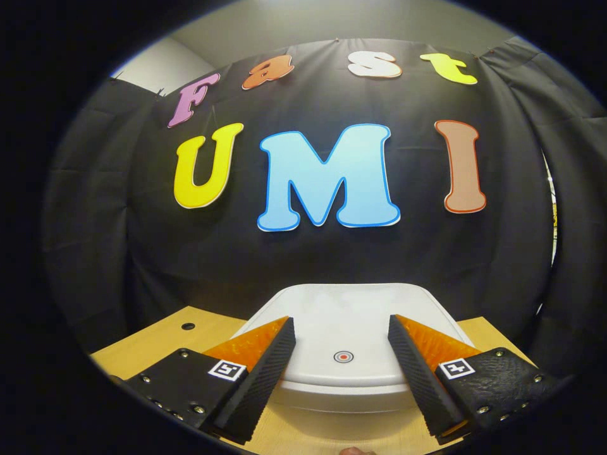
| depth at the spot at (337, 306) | 0.21 m. |
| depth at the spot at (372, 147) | 0.42 m. |
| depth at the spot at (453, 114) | 0.37 m. |
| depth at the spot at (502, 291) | 0.35 m. |
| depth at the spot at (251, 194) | 0.53 m. |
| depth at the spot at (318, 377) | 0.09 m. |
